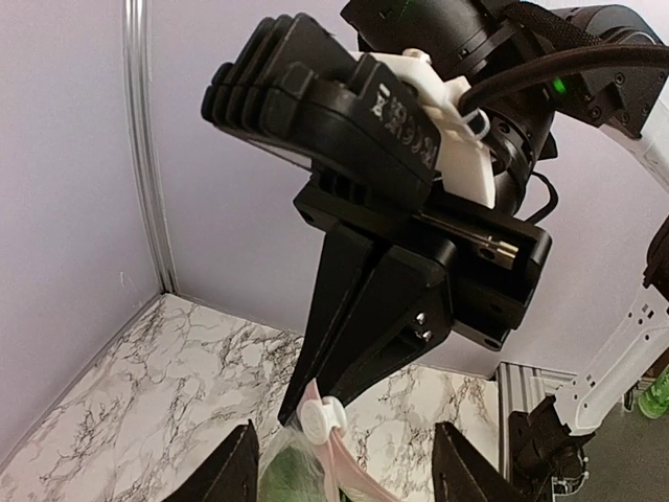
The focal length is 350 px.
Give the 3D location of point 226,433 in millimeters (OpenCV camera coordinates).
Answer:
(-170, 259, 460)

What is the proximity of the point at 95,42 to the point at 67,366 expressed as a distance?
1.824 ft

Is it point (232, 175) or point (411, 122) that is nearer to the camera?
point (411, 122)

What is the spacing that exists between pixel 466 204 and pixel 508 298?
3.7cm

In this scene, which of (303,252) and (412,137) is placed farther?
(303,252)

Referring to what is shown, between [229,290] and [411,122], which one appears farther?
[229,290]

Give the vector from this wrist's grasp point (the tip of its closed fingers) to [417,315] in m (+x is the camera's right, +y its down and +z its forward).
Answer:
(0.025, -0.034, 0.025)

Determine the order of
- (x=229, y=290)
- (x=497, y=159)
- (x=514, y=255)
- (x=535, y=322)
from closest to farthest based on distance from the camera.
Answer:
(x=514, y=255), (x=497, y=159), (x=535, y=322), (x=229, y=290)

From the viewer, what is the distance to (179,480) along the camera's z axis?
0.38 m

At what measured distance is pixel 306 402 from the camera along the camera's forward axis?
114mm

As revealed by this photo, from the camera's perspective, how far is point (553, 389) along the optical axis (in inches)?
21.80

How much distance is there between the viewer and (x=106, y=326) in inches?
22.54

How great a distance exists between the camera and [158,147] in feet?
1.89

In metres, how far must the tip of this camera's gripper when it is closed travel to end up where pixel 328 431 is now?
0.01

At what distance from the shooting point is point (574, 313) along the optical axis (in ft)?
1.70

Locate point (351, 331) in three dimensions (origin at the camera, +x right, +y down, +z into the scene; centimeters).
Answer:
(0.4, 2.5, 11.9)

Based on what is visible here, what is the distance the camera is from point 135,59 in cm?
47.6

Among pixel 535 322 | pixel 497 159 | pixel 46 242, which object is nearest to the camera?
pixel 497 159

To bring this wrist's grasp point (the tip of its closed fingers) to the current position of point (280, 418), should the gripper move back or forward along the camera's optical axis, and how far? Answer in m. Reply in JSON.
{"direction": "forward", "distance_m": 0.032}

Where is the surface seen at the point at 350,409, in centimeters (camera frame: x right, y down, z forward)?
(1.5, 23.7, 51.9)

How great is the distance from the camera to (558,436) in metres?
0.33

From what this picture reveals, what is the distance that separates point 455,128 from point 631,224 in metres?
0.54

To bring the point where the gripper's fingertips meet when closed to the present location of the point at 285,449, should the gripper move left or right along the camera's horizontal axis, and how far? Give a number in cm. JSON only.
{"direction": "left", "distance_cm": 2.1}

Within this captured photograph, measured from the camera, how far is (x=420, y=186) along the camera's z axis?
3.16 inches

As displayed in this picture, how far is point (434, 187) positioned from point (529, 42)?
0.09m

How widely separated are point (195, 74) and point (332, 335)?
21.35 inches

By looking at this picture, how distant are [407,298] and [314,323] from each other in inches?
1.39
